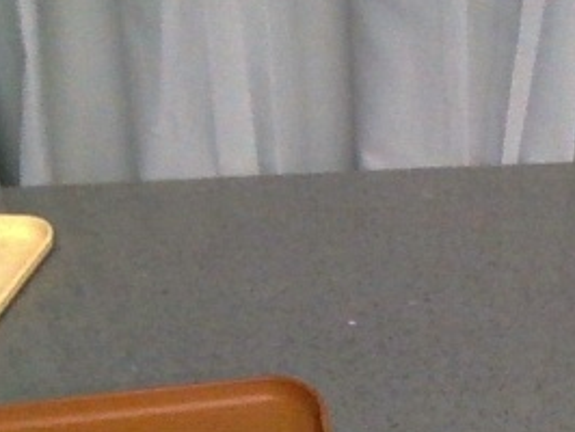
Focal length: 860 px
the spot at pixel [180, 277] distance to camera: 59.6 cm.
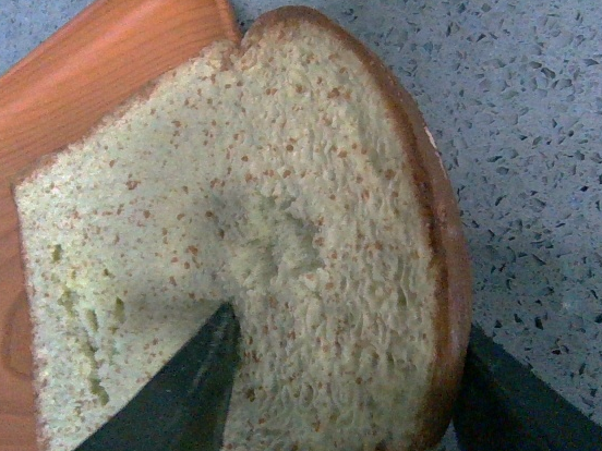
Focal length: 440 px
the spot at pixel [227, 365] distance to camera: 9.1 cm.
